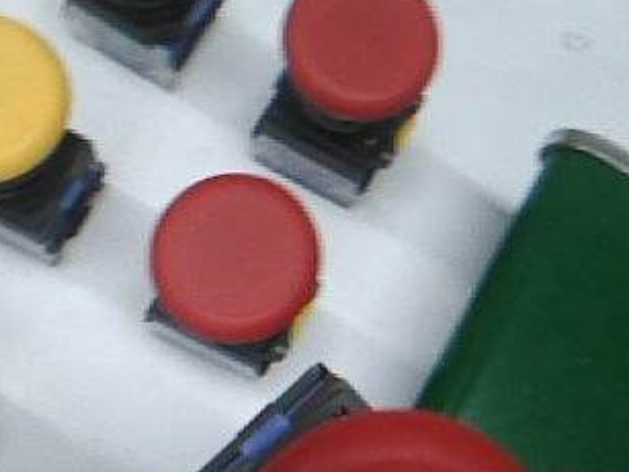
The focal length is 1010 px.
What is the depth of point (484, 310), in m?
0.246
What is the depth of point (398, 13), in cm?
24.2
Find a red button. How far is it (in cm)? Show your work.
Position in the image: (363, 27)
Opposite edges: (285, 42), (437, 42)
Span in pixels = 437 − 285 = 152 px
Actual span ≈ 3.6 cm
Depth = focal length × actual span / span in pixels = 1010 × 3.6 / 152 = 23.9 cm
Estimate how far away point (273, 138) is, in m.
0.284
